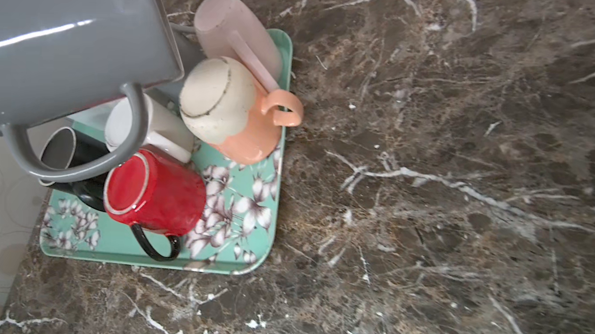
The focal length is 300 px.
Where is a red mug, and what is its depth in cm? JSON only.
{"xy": [154, 193], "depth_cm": 32.2}
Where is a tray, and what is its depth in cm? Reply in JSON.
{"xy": [228, 242], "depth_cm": 35.6}
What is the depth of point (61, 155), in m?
0.39
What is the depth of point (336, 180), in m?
0.33
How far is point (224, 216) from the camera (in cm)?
36.9
